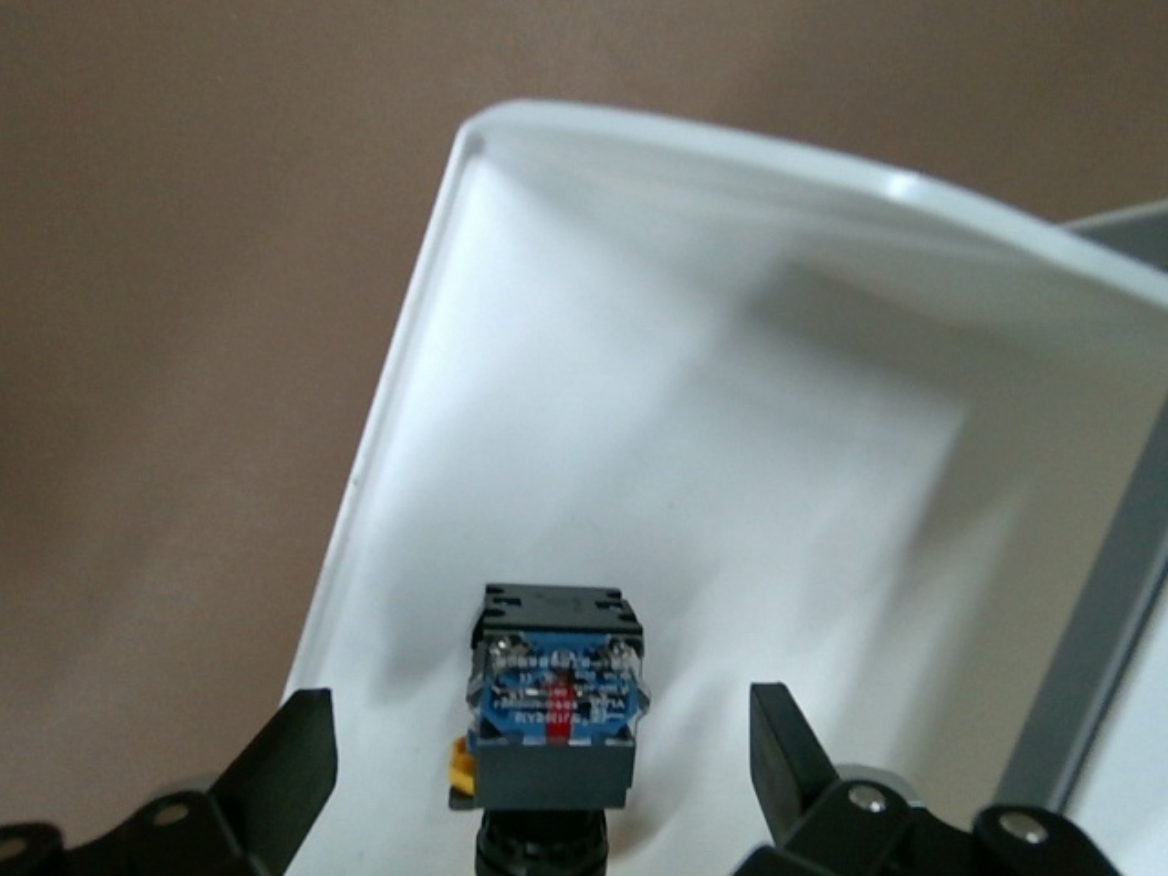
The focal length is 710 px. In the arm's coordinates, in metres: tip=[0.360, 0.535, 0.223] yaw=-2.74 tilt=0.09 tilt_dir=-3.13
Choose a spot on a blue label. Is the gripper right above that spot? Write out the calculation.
Blue label: pixel (557, 703)
Going straight down, the gripper lands at: (541, 697)
Gap right in the image ~ 0.003 m
Gap up in the image ~ 0.009 m
Image right, in the arm's axes = (cos(yaw), sin(yaw)) = (cos(-2.74), sin(-2.74)) = (-0.920, -0.391)
Image up, in the arm's axes = (-sin(yaw), cos(yaw)) = (0.391, -0.920)
Move = gap right * image right + gap up * image up = 0.003 * (-0.920, -0.391) + 0.009 * (0.391, -0.920) = (0.001, -0.009) m
Target = tip + move = (0.360, 0.535) + (0.001, -0.009) = (0.361, 0.526) m
Length of the move = sqrt(0.001**2 + (-0.009)**2) = 0.009 m
Lined up (within 0.02 m)? 0.009 < 0.02, so yes
